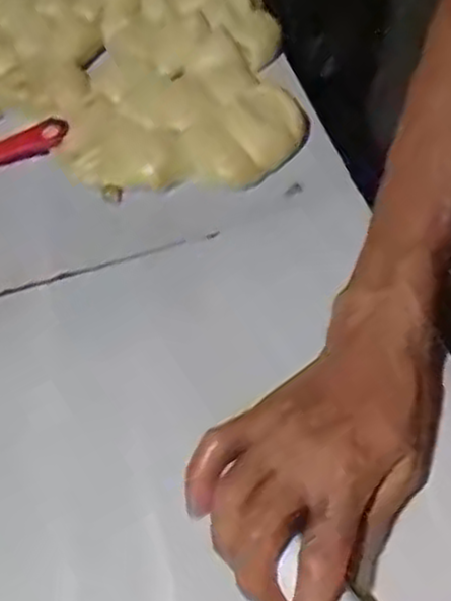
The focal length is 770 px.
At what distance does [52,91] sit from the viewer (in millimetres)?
592

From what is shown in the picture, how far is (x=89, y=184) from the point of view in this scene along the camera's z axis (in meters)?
0.541

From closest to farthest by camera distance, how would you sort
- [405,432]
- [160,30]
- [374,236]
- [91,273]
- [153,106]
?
[405,432], [374,236], [91,273], [153,106], [160,30]

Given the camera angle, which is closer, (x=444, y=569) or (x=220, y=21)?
(x=444, y=569)

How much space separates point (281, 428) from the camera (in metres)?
0.365

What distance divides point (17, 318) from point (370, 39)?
0.366m

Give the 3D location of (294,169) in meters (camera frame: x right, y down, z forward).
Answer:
(0.047, -0.088, 0.533)

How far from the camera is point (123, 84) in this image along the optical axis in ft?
1.910

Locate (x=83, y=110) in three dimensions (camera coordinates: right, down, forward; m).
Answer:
(-0.101, -0.134, 0.566)

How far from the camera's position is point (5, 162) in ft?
1.858

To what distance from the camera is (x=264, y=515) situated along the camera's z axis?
335 mm

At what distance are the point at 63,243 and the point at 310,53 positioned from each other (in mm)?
263

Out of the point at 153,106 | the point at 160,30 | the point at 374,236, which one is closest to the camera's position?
the point at 374,236

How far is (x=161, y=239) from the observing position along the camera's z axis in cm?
51.2

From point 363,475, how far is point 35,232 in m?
0.292

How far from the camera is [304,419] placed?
36.3 cm

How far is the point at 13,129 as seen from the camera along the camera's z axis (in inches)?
22.85

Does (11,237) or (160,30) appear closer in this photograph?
(11,237)

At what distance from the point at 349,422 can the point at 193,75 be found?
0.331 meters

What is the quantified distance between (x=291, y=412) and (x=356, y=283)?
82 mm

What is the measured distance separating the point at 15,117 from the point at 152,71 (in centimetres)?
10.7

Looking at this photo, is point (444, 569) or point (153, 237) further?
point (153, 237)

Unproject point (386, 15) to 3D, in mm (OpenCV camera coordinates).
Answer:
(130, -228, 640)
